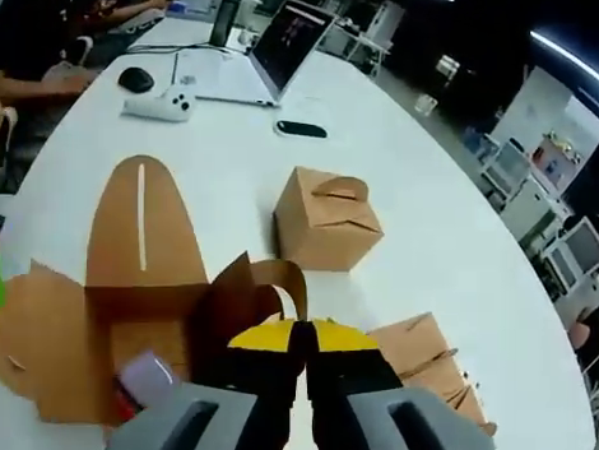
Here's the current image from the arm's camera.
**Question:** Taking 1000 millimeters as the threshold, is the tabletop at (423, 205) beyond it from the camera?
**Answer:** No.

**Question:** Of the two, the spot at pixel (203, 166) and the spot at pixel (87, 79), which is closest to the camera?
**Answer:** The spot at pixel (203, 166).

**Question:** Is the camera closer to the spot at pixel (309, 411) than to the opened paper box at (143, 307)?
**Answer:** No.

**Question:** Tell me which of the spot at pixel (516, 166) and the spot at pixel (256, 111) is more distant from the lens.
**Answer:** The spot at pixel (516, 166).

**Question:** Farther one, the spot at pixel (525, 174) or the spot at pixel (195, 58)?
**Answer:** The spot at pixel (525, 174).

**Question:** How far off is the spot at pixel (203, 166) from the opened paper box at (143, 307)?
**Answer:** 246 millimeters.

